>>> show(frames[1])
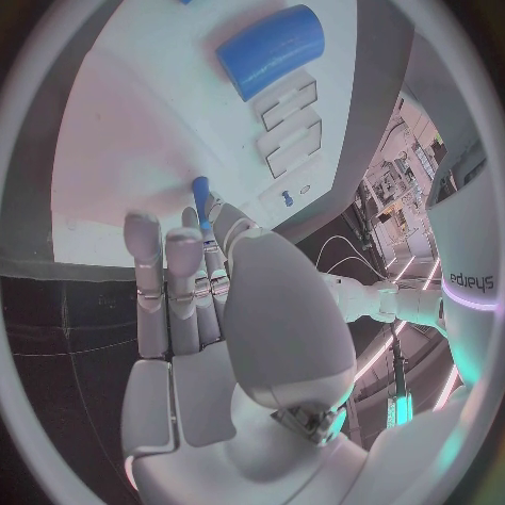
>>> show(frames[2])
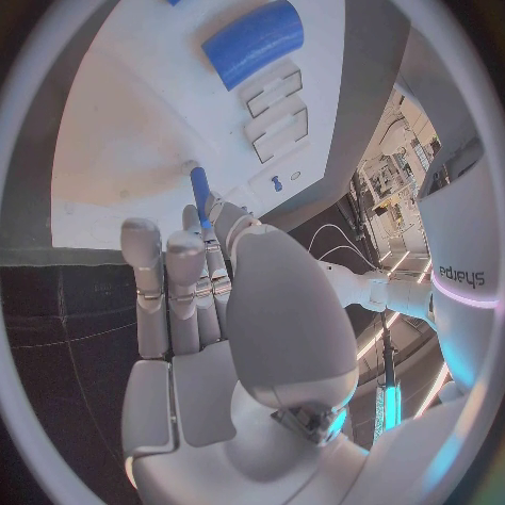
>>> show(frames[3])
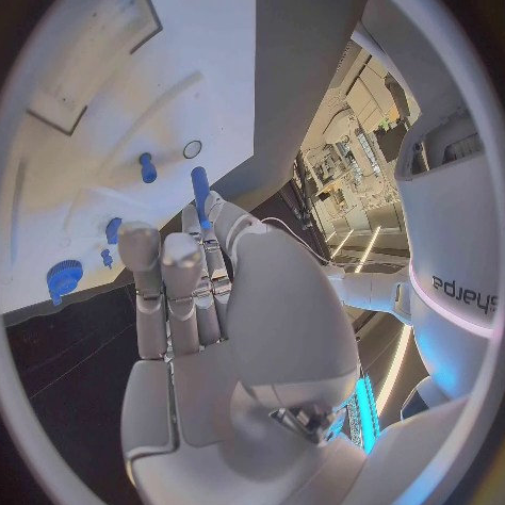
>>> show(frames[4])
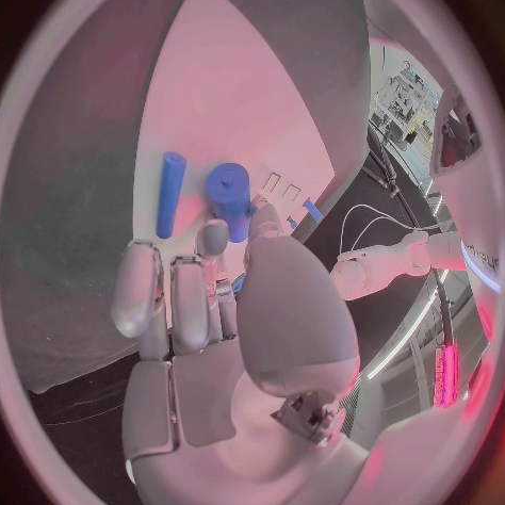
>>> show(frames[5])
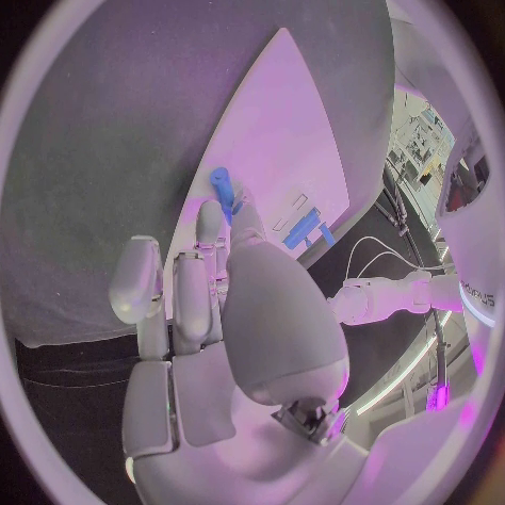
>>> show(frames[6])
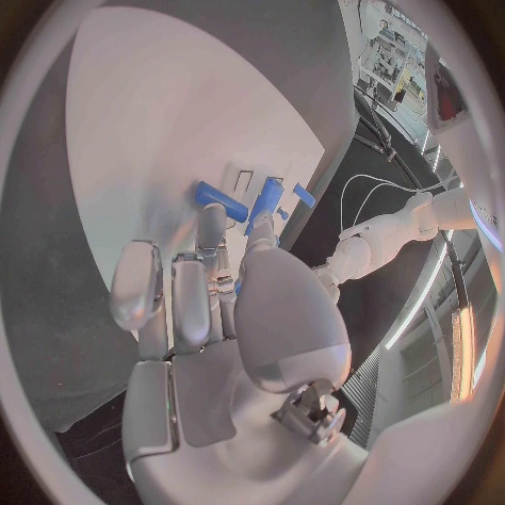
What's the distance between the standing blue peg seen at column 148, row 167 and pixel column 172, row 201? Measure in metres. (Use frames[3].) I get 0.104 m.
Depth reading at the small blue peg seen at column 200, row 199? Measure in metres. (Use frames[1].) About 0.124 m.
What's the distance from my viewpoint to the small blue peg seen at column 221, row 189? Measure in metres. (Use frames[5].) That's 0.102 m.
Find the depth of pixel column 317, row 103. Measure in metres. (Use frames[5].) 0.093 m.
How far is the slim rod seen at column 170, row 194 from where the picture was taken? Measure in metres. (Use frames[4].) Its depth is about 0.076 m.
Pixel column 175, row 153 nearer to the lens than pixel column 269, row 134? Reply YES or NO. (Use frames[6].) YES
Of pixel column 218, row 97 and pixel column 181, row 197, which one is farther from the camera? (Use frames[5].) Pixel column 181, row 197.
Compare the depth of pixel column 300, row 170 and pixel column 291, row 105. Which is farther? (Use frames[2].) Pixel column 300, row 170 is further away.
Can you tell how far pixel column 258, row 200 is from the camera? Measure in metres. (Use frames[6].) Depth: 0.155 m.
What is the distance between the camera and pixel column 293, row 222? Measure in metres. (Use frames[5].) Roughly 0.201 m.
